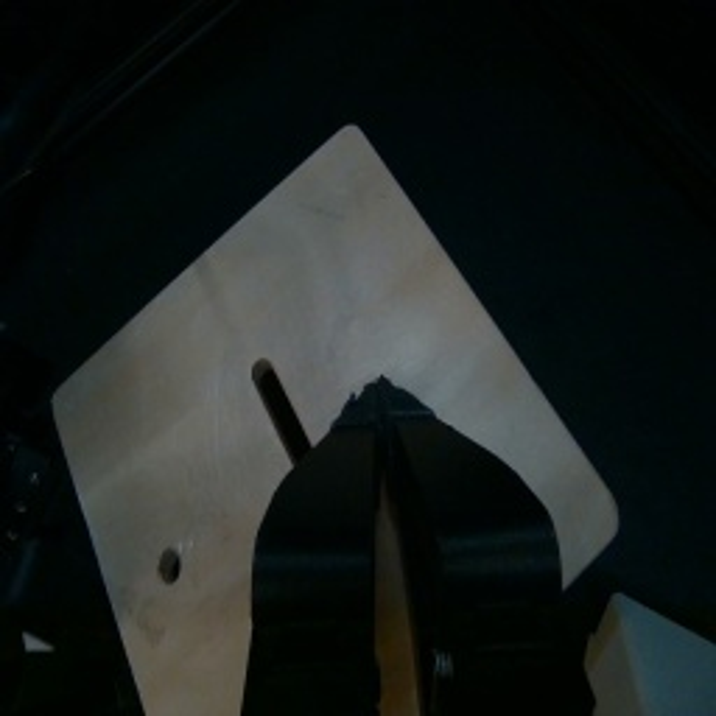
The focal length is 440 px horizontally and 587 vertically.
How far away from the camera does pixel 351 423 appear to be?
115 millimetres

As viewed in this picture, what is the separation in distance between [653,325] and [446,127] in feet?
0.497

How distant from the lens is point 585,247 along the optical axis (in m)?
0.247

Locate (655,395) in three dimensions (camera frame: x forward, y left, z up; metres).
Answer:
(0.219, -0.149, -0.015)

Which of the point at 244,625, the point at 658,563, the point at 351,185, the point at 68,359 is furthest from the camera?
the point at 68,359

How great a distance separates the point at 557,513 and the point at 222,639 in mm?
103

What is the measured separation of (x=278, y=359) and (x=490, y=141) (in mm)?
198

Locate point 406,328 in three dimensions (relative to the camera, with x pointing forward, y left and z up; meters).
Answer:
(0.145, -0.015, 0.007)

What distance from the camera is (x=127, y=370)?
0.159 m

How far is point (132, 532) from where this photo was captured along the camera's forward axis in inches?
5.70

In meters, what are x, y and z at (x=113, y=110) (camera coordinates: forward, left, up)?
(0.336, 0.191, 0.142)

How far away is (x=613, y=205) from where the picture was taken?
0.823ft

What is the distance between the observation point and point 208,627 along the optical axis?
133 millimetres

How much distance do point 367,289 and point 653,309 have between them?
0.565 ft

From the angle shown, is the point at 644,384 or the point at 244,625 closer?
the point at 244,625

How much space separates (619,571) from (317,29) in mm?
325

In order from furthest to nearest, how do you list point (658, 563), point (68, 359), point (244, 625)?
point (68, 359)
point (658, 563)
point (244, 625)

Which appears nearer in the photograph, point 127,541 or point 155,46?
point 127,541

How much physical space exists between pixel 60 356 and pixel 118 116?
0.483 feet

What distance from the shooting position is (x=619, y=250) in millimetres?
243

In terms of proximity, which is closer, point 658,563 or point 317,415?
point 317,415

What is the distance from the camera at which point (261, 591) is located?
70 mm

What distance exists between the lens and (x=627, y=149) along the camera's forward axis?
25.9cm
